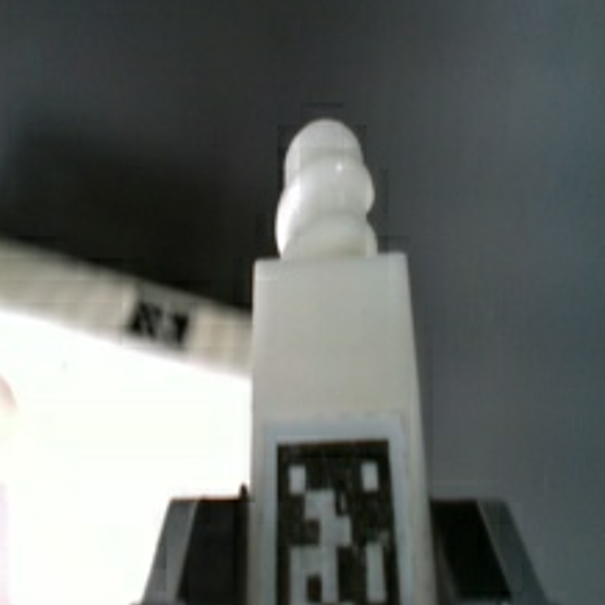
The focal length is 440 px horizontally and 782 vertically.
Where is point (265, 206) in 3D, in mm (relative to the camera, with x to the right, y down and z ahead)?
(-15, -22, 178)

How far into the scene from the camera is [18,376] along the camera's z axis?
0.177 meters

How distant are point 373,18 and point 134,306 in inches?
4.37

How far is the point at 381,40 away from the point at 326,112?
0.026m

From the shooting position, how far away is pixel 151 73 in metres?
0.166

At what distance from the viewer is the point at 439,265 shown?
18.6cm

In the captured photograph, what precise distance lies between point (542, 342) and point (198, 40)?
0.163m

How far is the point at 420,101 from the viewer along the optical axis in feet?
0.564

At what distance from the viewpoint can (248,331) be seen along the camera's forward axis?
180mm

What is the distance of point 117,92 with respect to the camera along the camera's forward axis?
0.167m

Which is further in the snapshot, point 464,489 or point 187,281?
point 464,489

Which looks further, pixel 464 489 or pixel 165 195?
pixel 464 489

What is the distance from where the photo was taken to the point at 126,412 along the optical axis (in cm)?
19.2

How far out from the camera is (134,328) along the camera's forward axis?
0.164 m

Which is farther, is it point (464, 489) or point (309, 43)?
point (464, 489)

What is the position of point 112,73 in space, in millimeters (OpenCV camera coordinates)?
(-71, -48, 165)

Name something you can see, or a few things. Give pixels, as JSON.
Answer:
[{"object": "leg", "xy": [334, 353]}, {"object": "rounded peg", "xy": [323, 187]}]

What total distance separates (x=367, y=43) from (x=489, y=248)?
0.072 meters
